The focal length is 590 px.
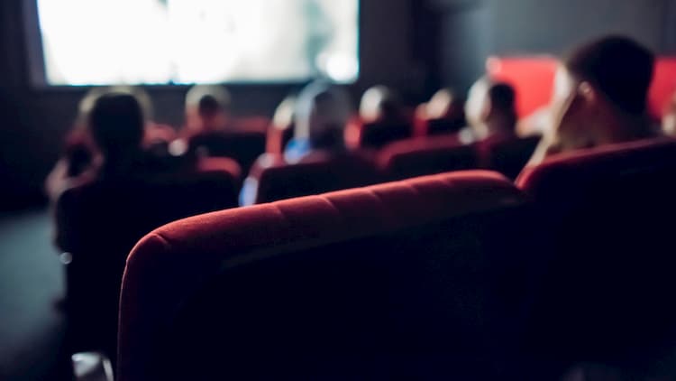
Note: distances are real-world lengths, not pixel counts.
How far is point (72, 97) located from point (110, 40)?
733mm

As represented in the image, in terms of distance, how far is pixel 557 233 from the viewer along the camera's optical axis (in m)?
1.23

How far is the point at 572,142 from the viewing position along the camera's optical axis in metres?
1.98

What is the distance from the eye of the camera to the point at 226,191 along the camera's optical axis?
1.91 m

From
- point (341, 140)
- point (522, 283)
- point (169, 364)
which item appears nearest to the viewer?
point (169, 364)

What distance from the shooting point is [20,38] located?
18.9ft

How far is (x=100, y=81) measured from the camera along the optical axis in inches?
240

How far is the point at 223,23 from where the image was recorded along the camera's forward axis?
21.2ft

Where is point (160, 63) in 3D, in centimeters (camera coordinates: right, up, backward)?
(-188, 135, -629)

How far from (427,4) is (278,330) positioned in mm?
7539

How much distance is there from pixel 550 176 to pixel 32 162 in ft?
19.6

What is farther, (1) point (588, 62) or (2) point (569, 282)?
(1) point (588, 62)

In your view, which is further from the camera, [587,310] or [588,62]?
[588,62]

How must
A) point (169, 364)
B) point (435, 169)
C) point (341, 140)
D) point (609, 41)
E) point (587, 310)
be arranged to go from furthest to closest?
1. point (341, 140)
2. point (435, 169)
3. point (609, 41)
4. point (587, 310)
5. point (169, 364)

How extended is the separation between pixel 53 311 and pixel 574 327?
2.49 m

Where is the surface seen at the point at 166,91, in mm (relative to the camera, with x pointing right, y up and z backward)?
(-1890, 1086, -6512)

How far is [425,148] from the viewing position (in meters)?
2.42

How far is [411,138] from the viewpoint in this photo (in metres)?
4.23

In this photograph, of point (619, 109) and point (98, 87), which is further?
point (98, 87)

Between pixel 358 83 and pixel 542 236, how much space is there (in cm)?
653

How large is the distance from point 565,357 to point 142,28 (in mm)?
5680

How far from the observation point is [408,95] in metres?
7.83

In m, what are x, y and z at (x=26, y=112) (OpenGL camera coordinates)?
(-3.13, 0.78, -5.95)
